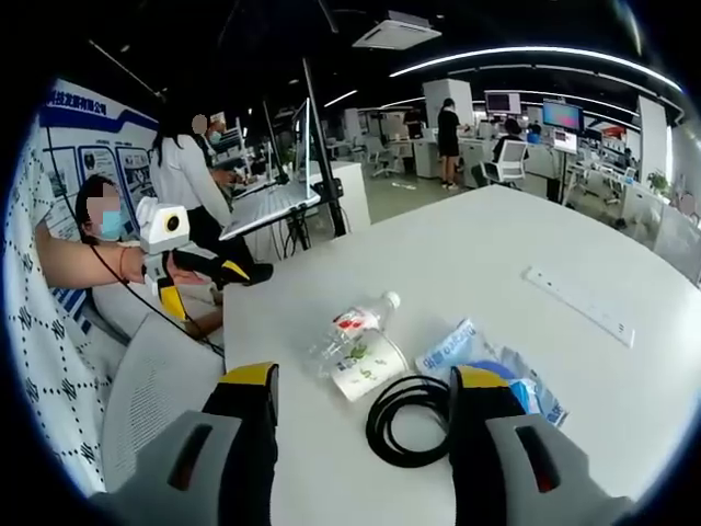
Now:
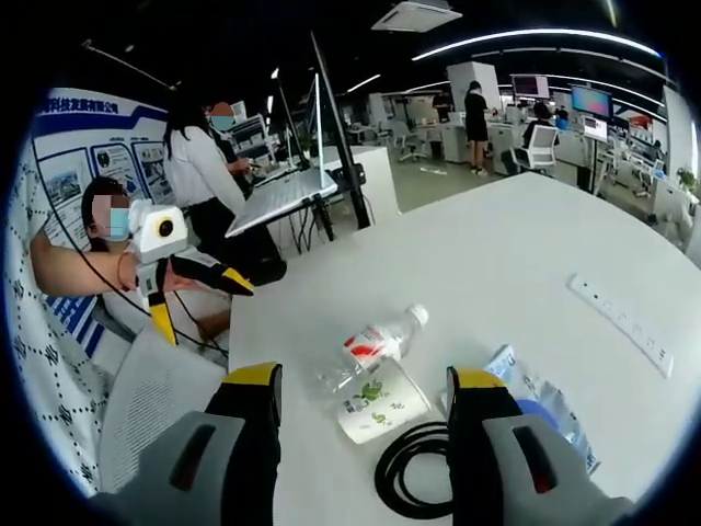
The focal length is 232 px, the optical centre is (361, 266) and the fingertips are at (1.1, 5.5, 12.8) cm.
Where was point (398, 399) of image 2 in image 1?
[380, 356]
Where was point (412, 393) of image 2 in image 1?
[392, 352]
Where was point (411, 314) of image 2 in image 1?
[386, 299]
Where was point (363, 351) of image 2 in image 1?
[349, 324]
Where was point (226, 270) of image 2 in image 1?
[225, 261]
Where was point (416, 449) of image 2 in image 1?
[402, 403]
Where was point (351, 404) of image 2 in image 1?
[342, 364]
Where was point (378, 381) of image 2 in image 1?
[363, 344]
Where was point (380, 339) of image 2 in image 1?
[362, 315]
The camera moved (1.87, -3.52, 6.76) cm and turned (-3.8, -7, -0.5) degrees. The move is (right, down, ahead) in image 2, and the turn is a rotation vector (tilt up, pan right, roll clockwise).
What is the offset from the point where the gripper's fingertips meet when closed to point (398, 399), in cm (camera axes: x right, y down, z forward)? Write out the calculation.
Same point in image 1: (380, 356)
Lens distortion: too large to triangulate
Depth ~ 18.5 cm
Right of the camera ~ 3.3 cm
Down from the camera ~ 12.2 cm
Offset = (right, down, depth) - fingertips = (3.3, 12.2, 18.5) - (1.1, 5.5, 12.8) = (2.2, 6.7, 5.7) cm
Between the fingers? no
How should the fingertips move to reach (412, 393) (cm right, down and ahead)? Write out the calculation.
Same point in image 1: (392, 352)
Lens distortion: too large to triangulate
Depth ~ 18.6 cm
Right of the camera ~ 4.6 cm
Down from the camera ~ 11.7 cm
Offset = (right, down, depth) - fingertips = (4.6, 11.7, 18.6) - (1.1, 5.5, 12.8) = (3.5, 6.2, 5.8) cm
Between the fingers? no
